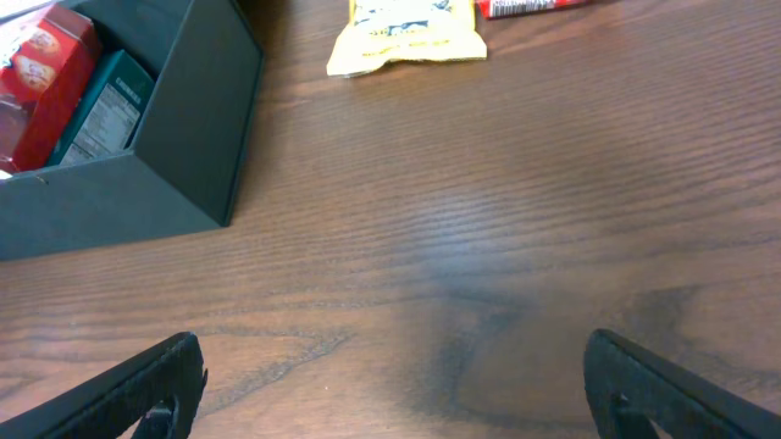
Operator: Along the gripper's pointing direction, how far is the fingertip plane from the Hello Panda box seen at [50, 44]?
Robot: 23.1 centimetres
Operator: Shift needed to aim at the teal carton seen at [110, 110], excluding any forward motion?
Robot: Left 21.8 centimetres / up 2.0 centimetres
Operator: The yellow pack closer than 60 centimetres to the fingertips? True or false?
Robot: True
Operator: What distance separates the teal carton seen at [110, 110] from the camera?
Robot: 30.7 centimetres
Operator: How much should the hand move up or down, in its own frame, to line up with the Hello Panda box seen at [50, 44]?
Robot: Up 6.8 centimetres
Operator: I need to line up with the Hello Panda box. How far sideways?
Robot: Left 24.0 centimetres
